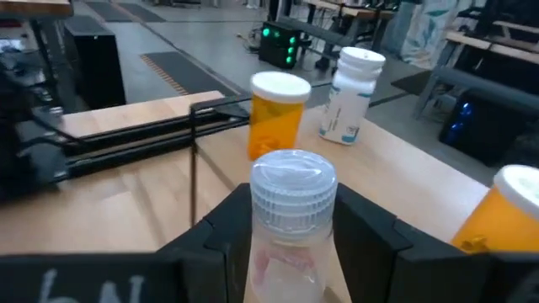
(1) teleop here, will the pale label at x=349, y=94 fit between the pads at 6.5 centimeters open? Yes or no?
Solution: yes
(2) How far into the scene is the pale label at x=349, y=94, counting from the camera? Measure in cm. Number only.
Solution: 25.1
